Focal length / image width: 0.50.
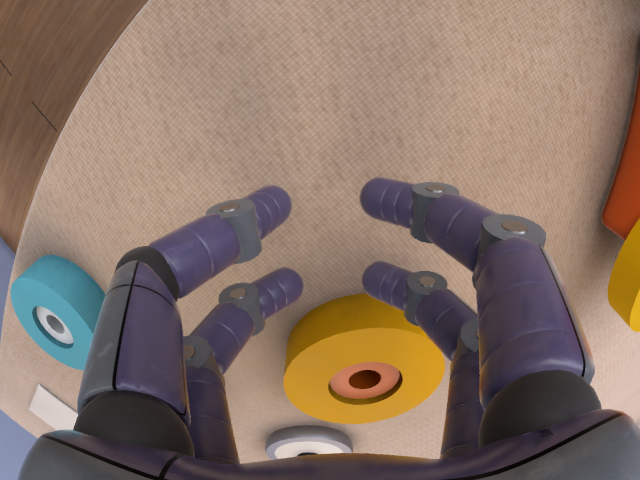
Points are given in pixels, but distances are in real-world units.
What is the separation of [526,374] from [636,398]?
2.781ft

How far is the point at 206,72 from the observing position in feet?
0.486

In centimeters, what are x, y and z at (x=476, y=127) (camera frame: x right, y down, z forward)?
(9.2, -6.6, 16.3)

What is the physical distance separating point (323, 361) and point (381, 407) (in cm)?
7.9

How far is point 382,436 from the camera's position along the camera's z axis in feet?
1.056

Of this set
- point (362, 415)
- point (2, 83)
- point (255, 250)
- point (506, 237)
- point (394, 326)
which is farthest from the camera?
point (2, 83)

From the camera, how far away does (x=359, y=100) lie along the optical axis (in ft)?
0.517

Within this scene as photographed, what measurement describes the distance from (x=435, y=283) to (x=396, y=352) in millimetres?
82

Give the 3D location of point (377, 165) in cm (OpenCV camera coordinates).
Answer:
(3.3, -4.2, 17.5)

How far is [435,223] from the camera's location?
0.107 metres

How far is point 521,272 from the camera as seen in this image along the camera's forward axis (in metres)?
0.062

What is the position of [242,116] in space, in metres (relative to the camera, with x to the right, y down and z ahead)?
(-0.042, -0.067, 0.161)

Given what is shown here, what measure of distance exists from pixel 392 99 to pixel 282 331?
178 mm

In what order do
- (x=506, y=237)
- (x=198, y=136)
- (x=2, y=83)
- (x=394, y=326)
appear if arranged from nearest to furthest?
(x=506, y=237)
(x=198, y=136)
(x=394, y=326)
(x=2, y=83)

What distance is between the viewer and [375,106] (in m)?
0.159

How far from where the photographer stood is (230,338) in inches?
4.79

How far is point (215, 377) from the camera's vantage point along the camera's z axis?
103 millimetres

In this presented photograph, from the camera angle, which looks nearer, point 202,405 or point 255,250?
point 202,405

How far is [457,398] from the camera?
8.6cm

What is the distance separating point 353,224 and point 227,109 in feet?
0.327

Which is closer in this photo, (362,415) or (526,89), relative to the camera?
(526,89)

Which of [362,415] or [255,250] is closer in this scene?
[255,250]

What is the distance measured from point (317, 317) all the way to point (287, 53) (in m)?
0.164
